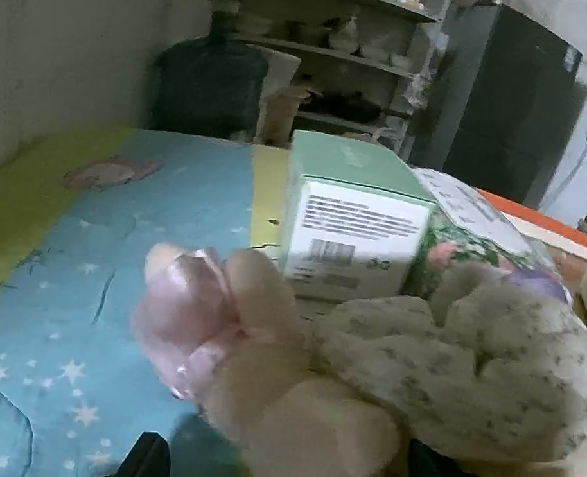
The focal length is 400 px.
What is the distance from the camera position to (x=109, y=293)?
17.3 cm

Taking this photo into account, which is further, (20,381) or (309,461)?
(20,381)

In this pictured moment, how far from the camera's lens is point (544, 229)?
1.269ft

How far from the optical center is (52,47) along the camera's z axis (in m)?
0.361

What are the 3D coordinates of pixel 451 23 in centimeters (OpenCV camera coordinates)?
(86.9, -129.0, 190.2)

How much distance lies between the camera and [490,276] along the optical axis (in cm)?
15.1

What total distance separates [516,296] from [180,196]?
0.749ft

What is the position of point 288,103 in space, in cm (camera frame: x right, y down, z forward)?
(-1.6, -48.3, 134.9)

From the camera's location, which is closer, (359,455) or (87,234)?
(359,455)

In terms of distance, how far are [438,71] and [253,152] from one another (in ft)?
6.765

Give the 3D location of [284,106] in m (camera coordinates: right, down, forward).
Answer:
(-0.032, -0.471, 1.344)

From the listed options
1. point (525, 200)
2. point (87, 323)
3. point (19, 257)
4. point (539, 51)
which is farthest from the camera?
point (525, 200)

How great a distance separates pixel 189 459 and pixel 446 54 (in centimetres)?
233.7

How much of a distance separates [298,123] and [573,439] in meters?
1.928

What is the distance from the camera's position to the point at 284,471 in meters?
0.080

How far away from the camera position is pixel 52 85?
388mm

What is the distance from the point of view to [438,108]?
197.4 cm

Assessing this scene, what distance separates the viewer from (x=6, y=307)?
0.493ft

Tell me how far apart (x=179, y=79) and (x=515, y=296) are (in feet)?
2.956

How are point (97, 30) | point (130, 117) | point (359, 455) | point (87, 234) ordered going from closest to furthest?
1. point (359, 455)
2. point (87, 234)
3. point (97, 30)
4. point (130, 117)

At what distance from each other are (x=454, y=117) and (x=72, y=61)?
5.877 feet

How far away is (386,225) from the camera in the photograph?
177 mm

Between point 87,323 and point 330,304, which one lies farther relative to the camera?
point 330,304
